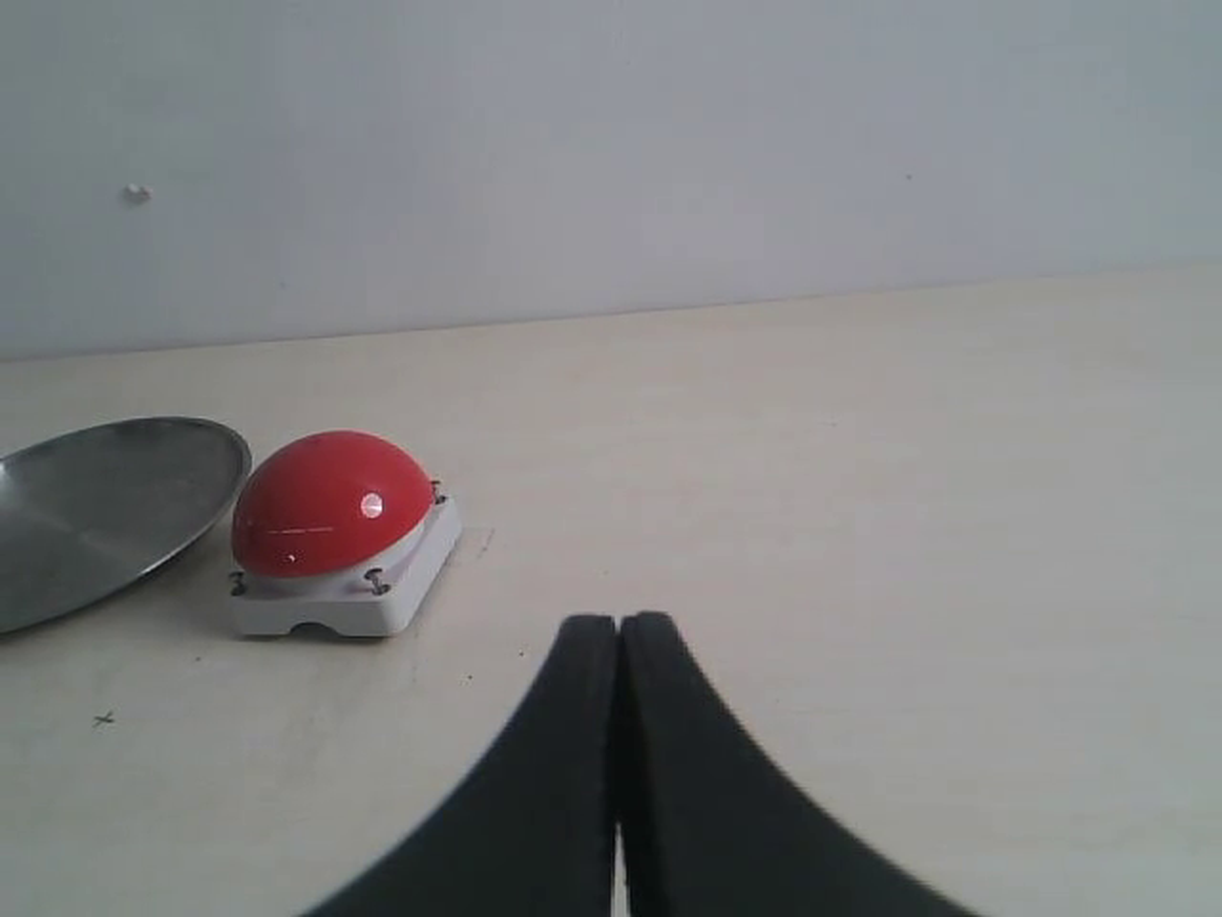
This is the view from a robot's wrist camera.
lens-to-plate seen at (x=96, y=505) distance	55.8 cm
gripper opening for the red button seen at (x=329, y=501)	10.3 cm
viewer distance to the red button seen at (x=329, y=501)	41.3 cm
